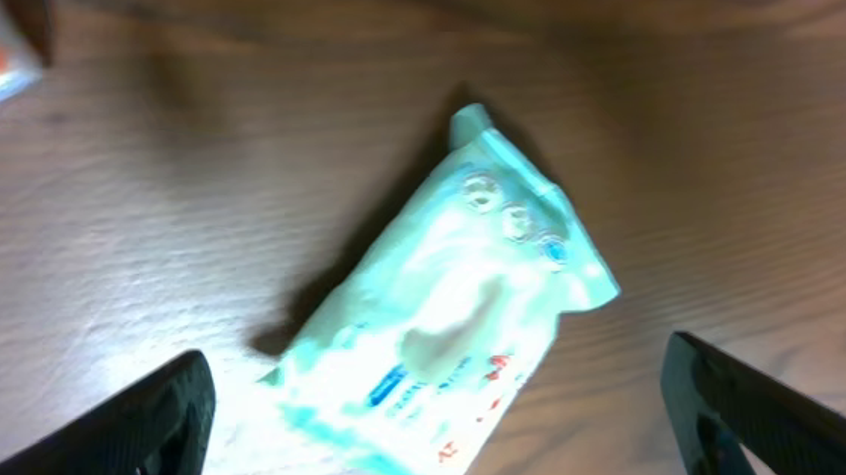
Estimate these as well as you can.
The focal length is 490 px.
The straight-line distance between the gripper tips and the packet at pixel <407, 363> is 65mm.
